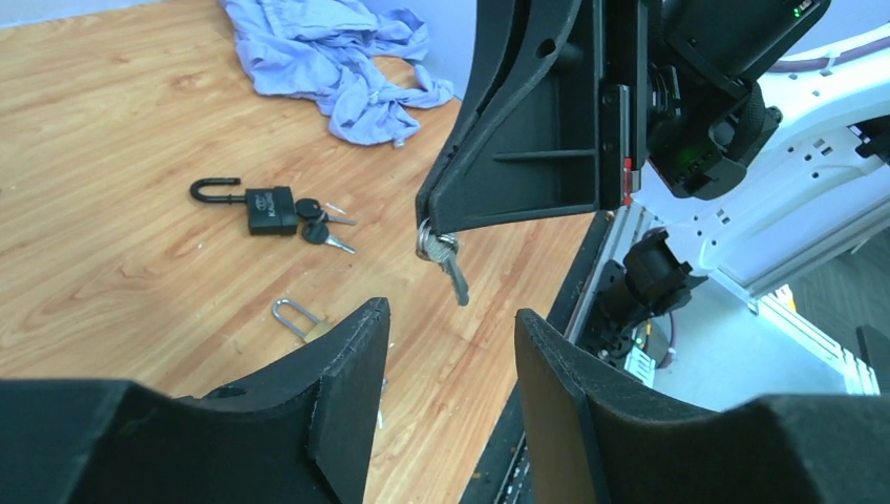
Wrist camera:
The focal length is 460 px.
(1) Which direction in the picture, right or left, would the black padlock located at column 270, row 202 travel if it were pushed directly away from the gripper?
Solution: left
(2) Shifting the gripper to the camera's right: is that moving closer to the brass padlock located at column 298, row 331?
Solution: no
